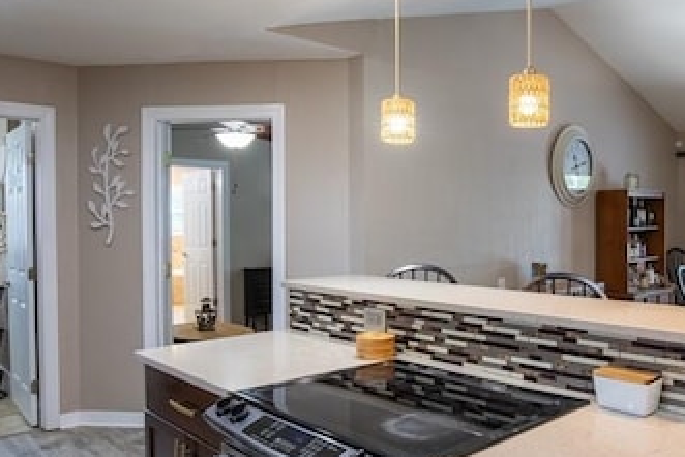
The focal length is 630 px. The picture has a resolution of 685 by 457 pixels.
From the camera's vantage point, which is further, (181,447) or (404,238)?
(404,238)

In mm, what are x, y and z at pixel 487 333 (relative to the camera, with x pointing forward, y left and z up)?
(1960, -464, -335)

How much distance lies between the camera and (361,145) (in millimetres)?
3898

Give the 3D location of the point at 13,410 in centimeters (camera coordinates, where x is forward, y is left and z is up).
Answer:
(498, 227, -129)

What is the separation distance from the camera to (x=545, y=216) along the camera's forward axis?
198 inches

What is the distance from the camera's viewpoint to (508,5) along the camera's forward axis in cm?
391

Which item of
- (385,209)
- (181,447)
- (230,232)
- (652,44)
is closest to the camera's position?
(181,447)

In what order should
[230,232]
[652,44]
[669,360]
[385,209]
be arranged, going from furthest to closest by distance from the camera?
[230,232] > [652,44] > [385,209] > [669,360]

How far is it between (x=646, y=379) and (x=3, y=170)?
5.15 meters

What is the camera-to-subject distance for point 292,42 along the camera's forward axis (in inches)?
149

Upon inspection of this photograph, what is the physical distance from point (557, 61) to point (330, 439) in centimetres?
463

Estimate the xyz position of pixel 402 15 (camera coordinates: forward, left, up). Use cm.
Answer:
(386, -38, 130)

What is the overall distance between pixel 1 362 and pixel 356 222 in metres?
3.63

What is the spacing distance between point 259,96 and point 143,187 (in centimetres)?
95

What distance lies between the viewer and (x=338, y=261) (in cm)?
402

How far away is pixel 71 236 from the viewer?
449 centimetres

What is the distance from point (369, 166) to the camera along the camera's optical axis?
3.90m

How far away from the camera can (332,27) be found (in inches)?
148

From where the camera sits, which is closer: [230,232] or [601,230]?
[601,230]

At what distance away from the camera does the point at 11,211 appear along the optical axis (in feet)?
16.0

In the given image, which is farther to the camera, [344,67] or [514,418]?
[344,67]

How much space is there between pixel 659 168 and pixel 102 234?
17.7ft

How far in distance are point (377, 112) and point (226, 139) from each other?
2402mm
